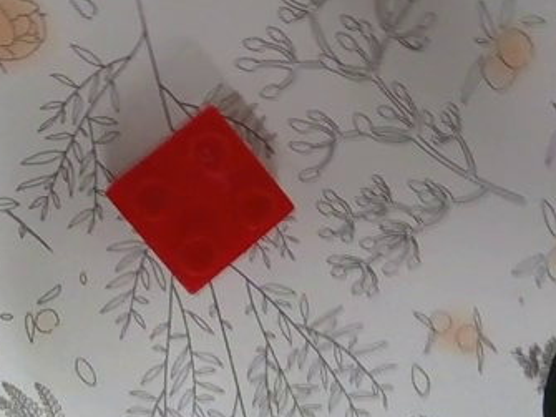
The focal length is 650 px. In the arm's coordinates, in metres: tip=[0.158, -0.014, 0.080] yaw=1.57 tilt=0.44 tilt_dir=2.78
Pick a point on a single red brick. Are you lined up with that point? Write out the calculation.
Single red brick: at (199, 196)
Going straight down, the gripper lands at: (189, 286)
Offset right in the picture ~ 0.003 m
Offset up in the picture ~ 0.020 m
Picture right, in the arm's axes = (cos(yaw), sin(yaw)) = (cos(1.57), sin(1.57)) = (0.001, 1.000)
Picture up, in the arm's axes = (-sin(yaw), cos(yaw)) = (-1.000, 0.001)
Move = offset right * picture right + offset up * picture up = 0.003 * (0.001, 1.000) + 0.020 * (-1.000, 0.001) = (-0.020, 0.003) m
New position = tip + move = (0.158, -0.014) + (-0.020, 0.003) = (0.138, -0.011) m
Length of the move = sqrt((-0.020)**2 + 0.003**2) = 0.02022 m
Lined up (within 0.02 m)? 0.02022 >= 0.02, so no
